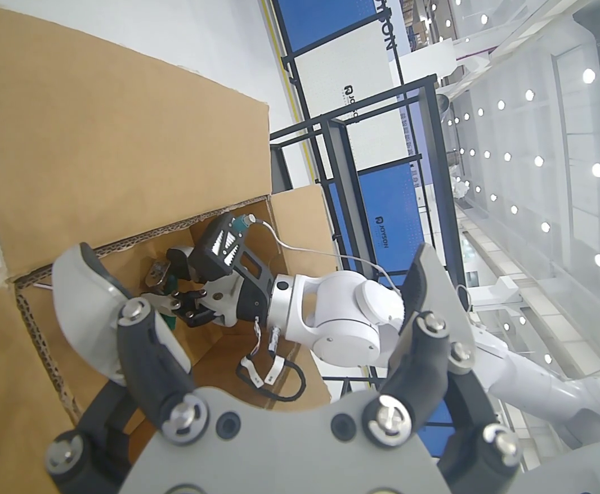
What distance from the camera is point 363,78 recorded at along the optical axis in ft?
8.658

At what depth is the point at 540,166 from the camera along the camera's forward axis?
14.884 ft

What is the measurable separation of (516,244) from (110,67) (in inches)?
267.09

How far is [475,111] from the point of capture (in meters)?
5.339

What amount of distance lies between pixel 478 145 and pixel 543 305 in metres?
3.304

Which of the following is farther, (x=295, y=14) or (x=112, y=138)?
(x=295, y=14)

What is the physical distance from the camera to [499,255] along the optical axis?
17.835ft

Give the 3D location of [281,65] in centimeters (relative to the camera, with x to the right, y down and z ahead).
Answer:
(-19.5, -191.1, 271.0)

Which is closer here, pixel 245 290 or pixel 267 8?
pixel 245 290

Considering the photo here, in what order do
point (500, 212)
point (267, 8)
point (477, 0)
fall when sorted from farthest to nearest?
1. point (500, 212)
2. point (477, 0)
3. point (267, 8)

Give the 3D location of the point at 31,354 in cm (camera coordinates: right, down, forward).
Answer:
(-12.8, 5.2, 11.7)

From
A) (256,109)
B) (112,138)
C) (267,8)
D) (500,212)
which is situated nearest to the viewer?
(112,138)

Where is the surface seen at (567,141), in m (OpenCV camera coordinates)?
(4.184, -1.644, 4.029)

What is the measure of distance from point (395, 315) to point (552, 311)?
19.593ft

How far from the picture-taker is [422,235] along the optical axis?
302.6 centimetres

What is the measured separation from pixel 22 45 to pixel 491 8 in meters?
6.533

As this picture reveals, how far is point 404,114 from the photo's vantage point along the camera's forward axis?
105.08 inches

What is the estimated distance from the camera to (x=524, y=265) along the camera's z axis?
5.120 metres

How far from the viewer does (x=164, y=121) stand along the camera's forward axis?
0.593 feet

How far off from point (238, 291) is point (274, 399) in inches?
5.22

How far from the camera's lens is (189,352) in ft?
1.313

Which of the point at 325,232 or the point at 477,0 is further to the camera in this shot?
the point at 477,0

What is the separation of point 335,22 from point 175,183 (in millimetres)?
3231
